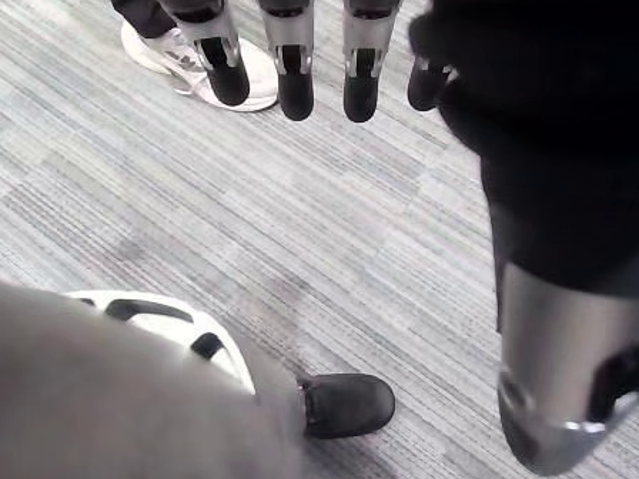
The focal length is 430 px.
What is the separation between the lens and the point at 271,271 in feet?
1.997

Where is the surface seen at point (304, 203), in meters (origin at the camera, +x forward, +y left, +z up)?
(0.648, 0.022, 0.055)

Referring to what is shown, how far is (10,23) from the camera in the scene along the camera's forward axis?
0.758m

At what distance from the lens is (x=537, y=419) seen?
0.306ft

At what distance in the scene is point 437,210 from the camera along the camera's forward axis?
0.647 m

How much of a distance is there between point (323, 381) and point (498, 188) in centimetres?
50.2

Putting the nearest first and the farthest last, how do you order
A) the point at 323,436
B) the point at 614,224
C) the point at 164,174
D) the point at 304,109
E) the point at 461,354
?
1. the point at 614,224
2. the point at 304,109
3. the point at 323,436
4. the point at 461,354
5. the point at 164,174

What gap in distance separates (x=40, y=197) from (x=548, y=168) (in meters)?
0.728

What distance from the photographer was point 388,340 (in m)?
0.577

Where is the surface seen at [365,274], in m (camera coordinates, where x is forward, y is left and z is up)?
(0.610, -0.066, -0.049)

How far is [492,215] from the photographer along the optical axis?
0.075 m

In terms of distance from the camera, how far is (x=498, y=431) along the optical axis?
21.12 inches

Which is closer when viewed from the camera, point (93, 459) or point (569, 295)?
point (569, 295)

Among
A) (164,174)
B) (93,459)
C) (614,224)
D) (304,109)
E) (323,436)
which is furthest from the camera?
(164,174)

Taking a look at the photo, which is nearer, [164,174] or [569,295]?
[569,295]

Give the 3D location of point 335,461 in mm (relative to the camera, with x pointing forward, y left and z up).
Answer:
(525, -20, -259)

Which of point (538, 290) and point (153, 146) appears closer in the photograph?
point (538, 290)

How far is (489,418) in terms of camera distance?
1.779 ft

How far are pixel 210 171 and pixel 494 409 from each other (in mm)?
513

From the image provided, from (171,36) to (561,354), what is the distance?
750mm

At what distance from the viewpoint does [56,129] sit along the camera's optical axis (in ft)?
2.244

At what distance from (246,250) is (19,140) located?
39.3cm

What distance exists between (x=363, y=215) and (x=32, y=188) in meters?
0.482
